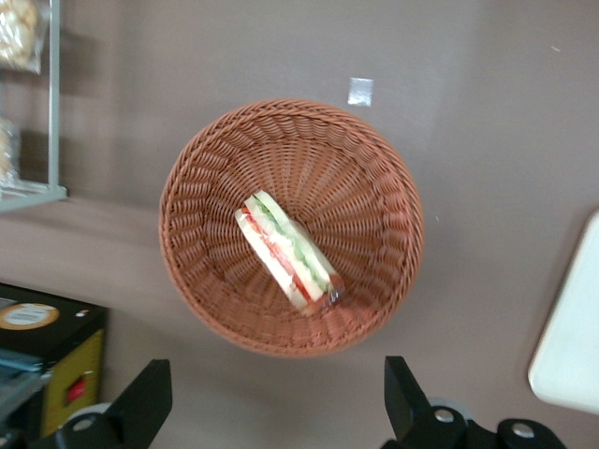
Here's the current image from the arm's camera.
is there a wrapped sandwich here
Yes or no?
yes

If you want to line up with the wicker basket at <201, 179>, is it a left or a right move?
left

